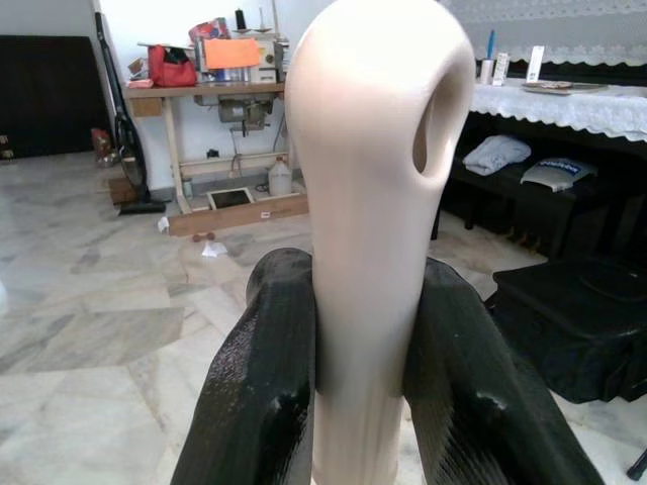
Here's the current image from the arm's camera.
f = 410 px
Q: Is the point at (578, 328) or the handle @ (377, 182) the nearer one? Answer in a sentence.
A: Weighing the point at (578, 328) against the handle @ (377, 182) for camera distance, the nearer is the handle @ (377, 182).
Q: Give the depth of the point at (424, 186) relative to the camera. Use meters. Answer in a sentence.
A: The estimated depth of the point at (424, 186) from the camera is 0.063 meters.
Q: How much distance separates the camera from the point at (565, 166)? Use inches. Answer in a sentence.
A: The point at (565, 166) has a depth from the camera of 57.5 inches.
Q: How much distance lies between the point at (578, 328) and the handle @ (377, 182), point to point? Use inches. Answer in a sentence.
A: A string stretched from the point at (578, 328) to the handle @ (377, 182) would measure 45.9 inches.
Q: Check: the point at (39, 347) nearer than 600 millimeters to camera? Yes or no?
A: No.
